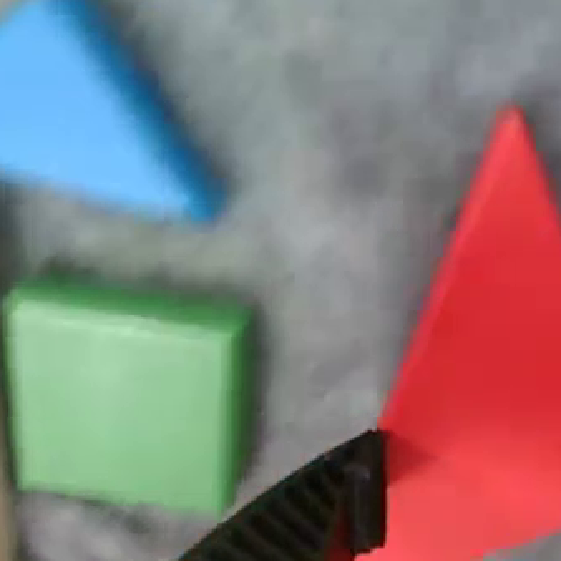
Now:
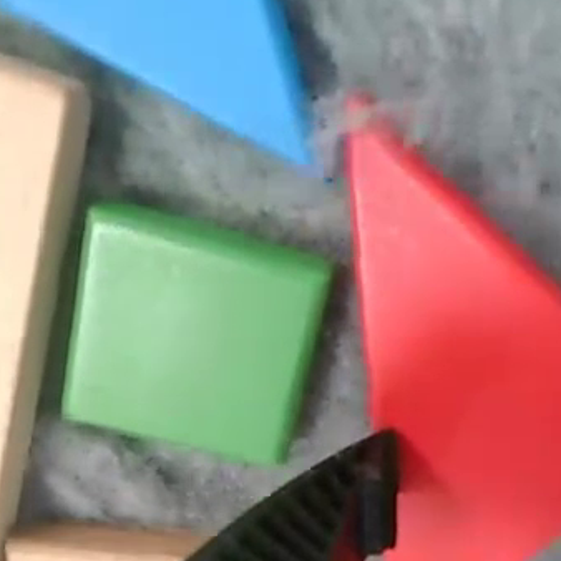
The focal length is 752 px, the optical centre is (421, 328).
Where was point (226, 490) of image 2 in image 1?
[187, 532]
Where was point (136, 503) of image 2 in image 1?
[113, 554]
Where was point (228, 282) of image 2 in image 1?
[127, 352]
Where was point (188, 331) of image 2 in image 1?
[103, 401]
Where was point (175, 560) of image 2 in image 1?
out of view
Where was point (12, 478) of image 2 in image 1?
out of view
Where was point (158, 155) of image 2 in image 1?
[45, 237]
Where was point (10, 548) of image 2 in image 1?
out of view
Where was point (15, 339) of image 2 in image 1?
out of view
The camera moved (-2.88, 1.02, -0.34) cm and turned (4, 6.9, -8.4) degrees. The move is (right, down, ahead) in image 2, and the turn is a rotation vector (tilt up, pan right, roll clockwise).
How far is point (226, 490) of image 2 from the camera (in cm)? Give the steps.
Match in image 1: (187, 532)
Lens distortion: small
With the camera's turn undone = (187, 532) rotated by (-4, -6.9, 8.4) degrees = (43, 555)
Disparity in x = 43 - 226 = -183 px
Pixels from centre = 43 - 421 = -378 px
Depth = (focal length * move right - pixels from centre * move ahead) / disparity = (752 * (-2.88) - (-378) * (-0.34)) / (-183) = (-2165.76 - 128.52) / (-183) = -2294.28 / (-183) = 12.5 cm
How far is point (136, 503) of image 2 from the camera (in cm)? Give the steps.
Match in image 1: (113, 554)
Lens distortion: small
With the camera's turn undone = (113, 554) rotated by (-4, -6.9, 8.4) degrees = (-44, 570)
Disparity in x = -44 - 136 = -180 px
Pixels from centre = -44 - 421 = -465 px
Depth = (focal length * move right - pixels from centre * move ahead) / disparity = (752 * (-2.88) - (-465) * (-0.34)) / (-180) = (-2165.76 - 158.1) / (-180) = -2323.86 / (-180) = 12.9 cm
